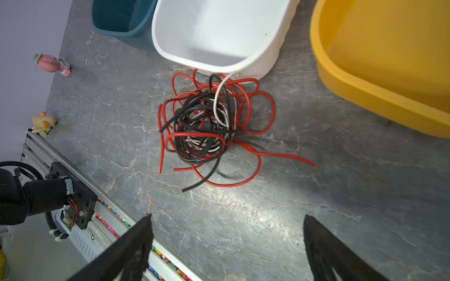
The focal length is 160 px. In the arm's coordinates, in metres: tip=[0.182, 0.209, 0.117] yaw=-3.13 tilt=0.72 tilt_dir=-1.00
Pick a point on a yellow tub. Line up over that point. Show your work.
Yellow tub: pixel (380, 43)
Spot straight below the gripper: (262, 190)
Offset right in the picture ≈ 0.120 m
Offset up in the picture ≈ 0.140 m
Picture right, in the arm's axes = (cos(yaw), sin(yaw)) = (cos(-3.13), sin(-3.13)) = (-1.000, -0.012)
Picture up, in the arm's axes = (-sin(yaw), cos(yaw)) = (0.012, -1.000)
Move = offset right × picture right + offset up × picture up = 0.120 × (-1.000, -0.012) + 0.140 × (0.012, -1.000) = (-0.118, -0.141) m
Target = tip + move = (0.182, 0.209) + (-0.118, -0.141) = (0.064, 0.068) m
Length of the move = √((-0.118)² + (-0.141)²) = 0.184 m
Lined up to begin with (within 0.02 m)? 0.184 ≥ 0.02, so no
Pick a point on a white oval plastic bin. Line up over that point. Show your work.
White oval plastic bin: pixel (218, 36)
Spot straight below the gripper: (262, 190)
Offset right in the picture ≈ -0.057 m
Offset up in the picture ≈ 0.202 m
Picture right, in the arm's axes = (cos(yaw), sin(yaw)) = (cos(-3.13), sin(-3.13)) = (-1.000, -0.012)
Picture up, in the arm's axes = (-sin(yaw), cos(yaw)) = (0.012, -1.000)
Move = offset right × picture right + offset up × picture up = -0.057 × (-1.000, -0.012) + 0.202 × (0.012, -1.000) = (0.059, -0.201) m
Target = tip + move = (0.182, 0.209) + (0.059, -0.201) = (0.241, 0.008) m
Length of the move = √(0.059² + (-0.201)²) = 0.209 m
Lined up to begin with (within 0.02 m)? 0.209 ≥ 0.02, so no
